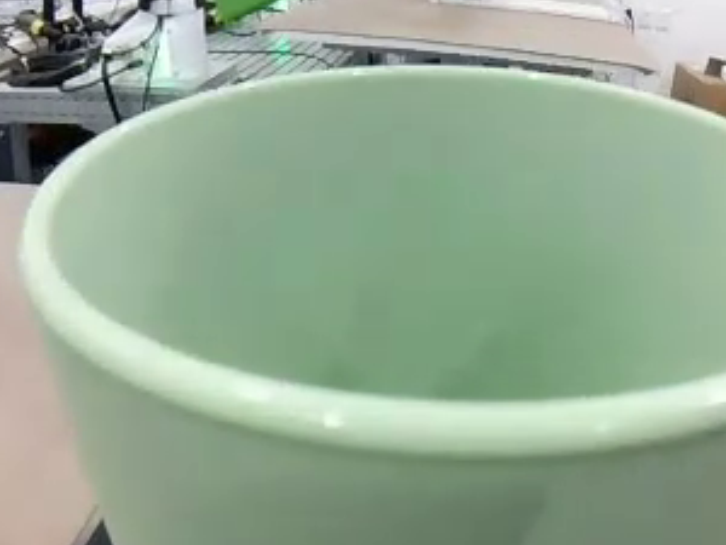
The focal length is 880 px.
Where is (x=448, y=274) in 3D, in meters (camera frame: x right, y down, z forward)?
(0.012, 0.000, 0.124)

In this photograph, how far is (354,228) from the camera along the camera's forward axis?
12.0cm

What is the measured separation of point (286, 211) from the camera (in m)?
0.115

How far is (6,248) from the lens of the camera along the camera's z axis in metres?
0.491

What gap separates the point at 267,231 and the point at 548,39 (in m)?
1.322

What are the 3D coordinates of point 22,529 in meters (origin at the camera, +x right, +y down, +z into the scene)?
(-0.119, 0.086, 0.278)

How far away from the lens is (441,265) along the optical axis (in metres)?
0.124

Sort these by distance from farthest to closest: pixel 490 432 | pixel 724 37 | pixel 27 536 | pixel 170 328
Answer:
1. pixel 724 37
2. pixel 27 536
3. pixel 170 328
4. pixel 490 432

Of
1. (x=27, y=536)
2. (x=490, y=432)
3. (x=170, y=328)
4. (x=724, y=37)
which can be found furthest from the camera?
(x=724, y=37)

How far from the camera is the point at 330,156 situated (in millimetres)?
115

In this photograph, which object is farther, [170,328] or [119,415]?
[170,328]

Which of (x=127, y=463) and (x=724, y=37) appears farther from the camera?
(x=724, y=37)

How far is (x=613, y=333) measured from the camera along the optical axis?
0.117 meters

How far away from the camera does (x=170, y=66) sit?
1.450m

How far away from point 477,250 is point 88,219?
5.7cm

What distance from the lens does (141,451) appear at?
0.202 ft

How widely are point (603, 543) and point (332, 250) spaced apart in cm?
7.1

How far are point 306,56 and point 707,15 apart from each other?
3207mm

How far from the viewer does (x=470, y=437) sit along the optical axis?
51 millimetres

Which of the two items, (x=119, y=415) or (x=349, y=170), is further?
(x=349, y=170)

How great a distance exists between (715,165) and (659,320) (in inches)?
0.90

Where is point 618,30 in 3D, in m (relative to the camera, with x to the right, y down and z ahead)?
(0.469, -0.460, 1.549)
